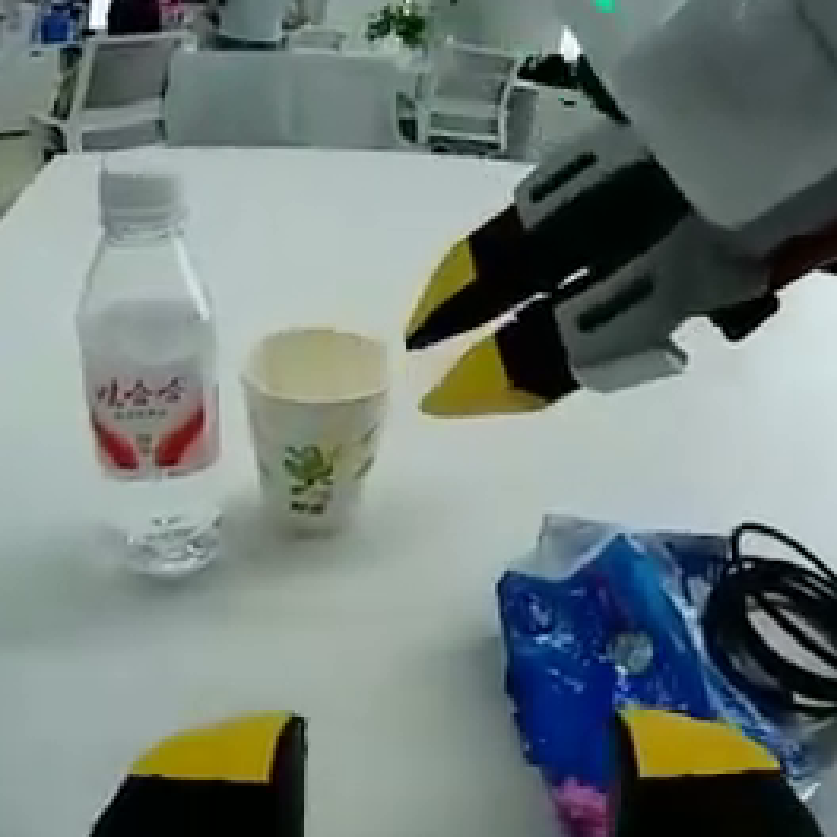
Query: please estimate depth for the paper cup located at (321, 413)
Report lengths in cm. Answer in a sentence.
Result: Measured from the camera, the paper cup located at (321, 413) is 27.3 centimeters away.
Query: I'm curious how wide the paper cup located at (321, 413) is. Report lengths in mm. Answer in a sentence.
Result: A gripper closing on the paper cup located at (321, 413) needs an opening of about 56 millimeters.
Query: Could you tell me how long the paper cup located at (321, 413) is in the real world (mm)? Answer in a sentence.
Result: The longest measurement of the paper cup located at (321, 413) is around 96 millimeters.
